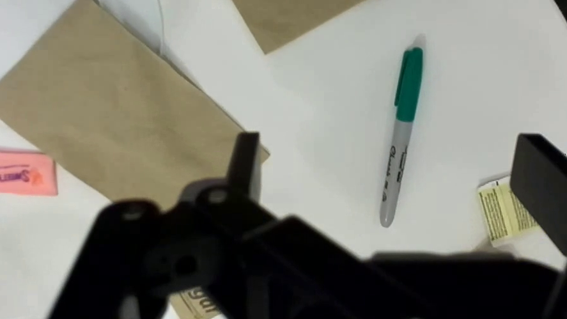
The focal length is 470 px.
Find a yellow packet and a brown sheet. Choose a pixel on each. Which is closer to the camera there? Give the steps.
Yellow packet: at (500, 214), depth ≈ 35.4 cm
Brown sheet: at (121, 103), depth ≈ 31.0 cm
Comparison: 31.0 < 35.4
Answer: brown sheet
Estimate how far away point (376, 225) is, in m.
0.355
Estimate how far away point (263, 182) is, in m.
0.339
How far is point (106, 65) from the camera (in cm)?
30.0
